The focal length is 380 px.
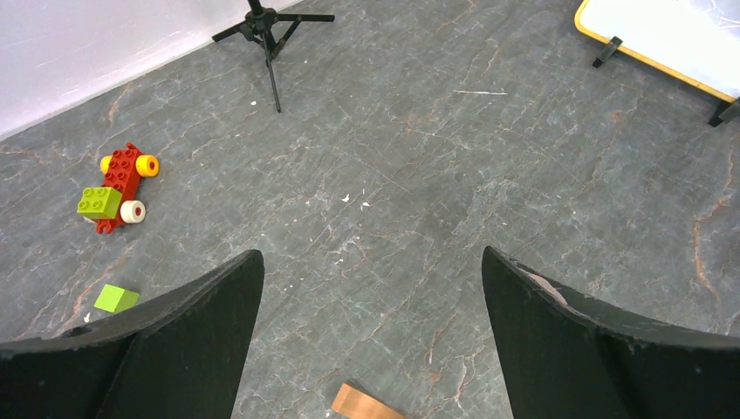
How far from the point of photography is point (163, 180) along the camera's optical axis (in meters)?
0.479

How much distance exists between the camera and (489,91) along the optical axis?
0.499 m

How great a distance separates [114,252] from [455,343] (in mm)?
402

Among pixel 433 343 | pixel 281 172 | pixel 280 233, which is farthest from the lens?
pixel 281 172

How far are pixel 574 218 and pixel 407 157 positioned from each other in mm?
202

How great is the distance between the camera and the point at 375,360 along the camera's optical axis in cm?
37.3

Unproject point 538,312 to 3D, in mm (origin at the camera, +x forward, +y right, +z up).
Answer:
(97, 42, -26)

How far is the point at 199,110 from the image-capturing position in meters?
0.522

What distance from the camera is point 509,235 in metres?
0.416

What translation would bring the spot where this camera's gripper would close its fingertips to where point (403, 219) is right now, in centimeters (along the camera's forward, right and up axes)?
(28.3, 3.3, 0.8)

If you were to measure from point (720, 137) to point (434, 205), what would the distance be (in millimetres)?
354

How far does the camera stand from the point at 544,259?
15.82 inches

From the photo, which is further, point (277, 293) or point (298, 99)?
point (298, 99)

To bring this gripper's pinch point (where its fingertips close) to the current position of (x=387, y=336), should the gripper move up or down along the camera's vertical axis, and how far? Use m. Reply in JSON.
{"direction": "down", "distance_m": 0.109}

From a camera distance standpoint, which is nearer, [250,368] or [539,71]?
[250,368]

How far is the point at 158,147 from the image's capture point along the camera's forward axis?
19.71 inches

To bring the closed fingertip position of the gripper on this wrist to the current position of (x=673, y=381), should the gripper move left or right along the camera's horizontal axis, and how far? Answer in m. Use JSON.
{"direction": "right", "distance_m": 0.045}

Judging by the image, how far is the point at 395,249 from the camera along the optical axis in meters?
0.419

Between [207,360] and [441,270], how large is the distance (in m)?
0.329

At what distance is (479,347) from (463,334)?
1.9 cm

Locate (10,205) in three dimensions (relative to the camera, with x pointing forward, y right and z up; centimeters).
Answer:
(48.0, -46.8, 0.7)

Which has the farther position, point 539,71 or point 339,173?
point 539,71

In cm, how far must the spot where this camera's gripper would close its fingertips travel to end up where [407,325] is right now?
25.7

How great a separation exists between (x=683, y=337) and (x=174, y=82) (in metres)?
0.631

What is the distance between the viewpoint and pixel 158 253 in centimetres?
43.8

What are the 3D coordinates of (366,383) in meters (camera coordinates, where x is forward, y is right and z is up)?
(0.365, -0.009, -0.168)

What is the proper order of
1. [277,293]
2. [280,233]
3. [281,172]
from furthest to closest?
1. [281,172]
2. [280,233]
3. [277,293]
